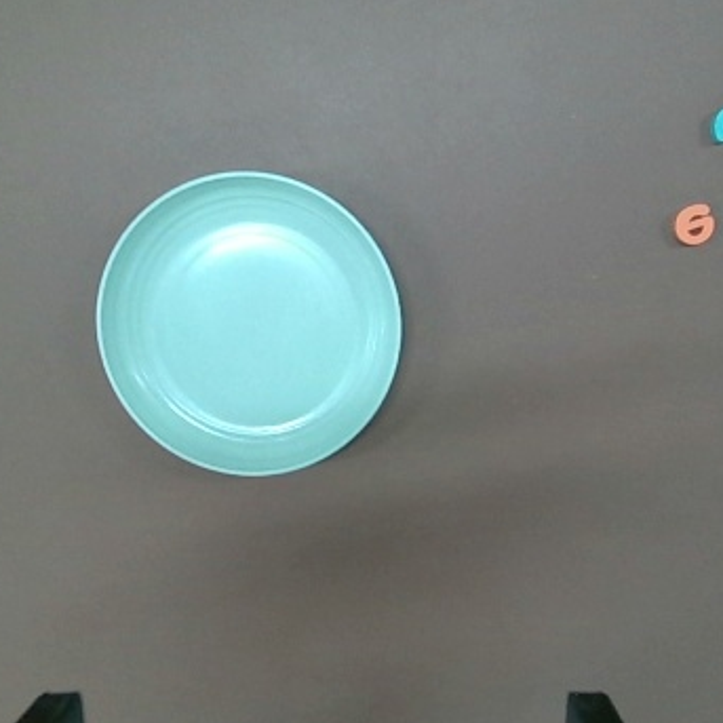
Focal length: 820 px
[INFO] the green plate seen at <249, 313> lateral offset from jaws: left 7.7 cm
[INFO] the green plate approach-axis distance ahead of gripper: 38.9 cm
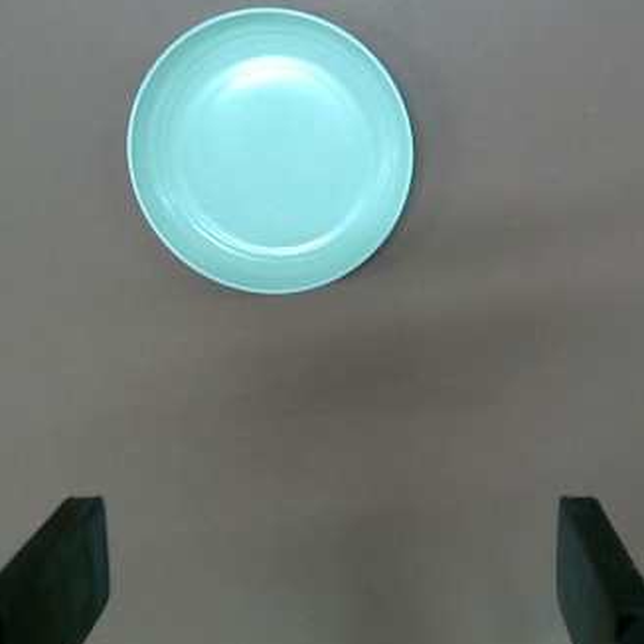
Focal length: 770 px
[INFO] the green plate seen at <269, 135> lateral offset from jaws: left 7.1 cm
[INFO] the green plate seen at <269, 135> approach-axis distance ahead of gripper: 38.8 cm
